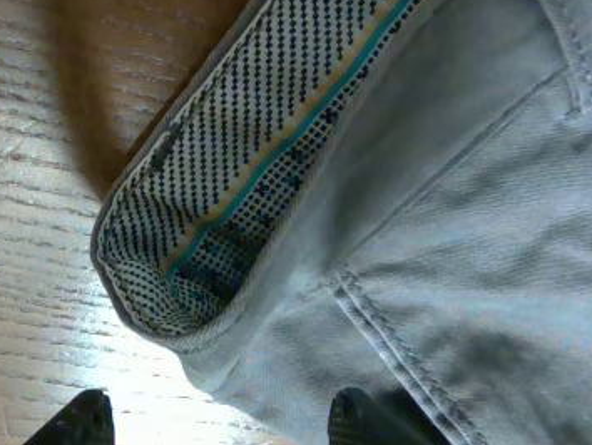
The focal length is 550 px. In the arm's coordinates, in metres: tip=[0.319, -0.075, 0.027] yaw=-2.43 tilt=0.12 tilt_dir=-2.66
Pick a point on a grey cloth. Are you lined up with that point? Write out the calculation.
Grey cloth: pixel (504, 276)
Going straight down, the gripper lands at: (202, 311)
Offset right in the picture ~ 0.074 m
Offset up in the picture ~ 0.003 m
Picture right, in the arm's axes = (cos(yaw), sin(yaw)) = (cos(-2.43), sin(-2.43)) = (-0.757, -0.653)
Picture up, in the arm's axes = (-sin(yaw), cos(yaw)) = (0.653, -0.757)
Move = offset right * picture right + offset up * picture up = 0.074 * (-0.757, -0.653) + 0.003 * (0.653, -0.757) = (-0.054, -0.051) m
Target = tip + move = (0.319, -0.075) + (-0.054, -0.051) = (0.265, -0.126) m
Length of the move = sqrt((-0.054)**2 + (-0.051)**2) = 0.074 m
Lined up (within 0.02 m)? 0.074 >= 0.02, so no
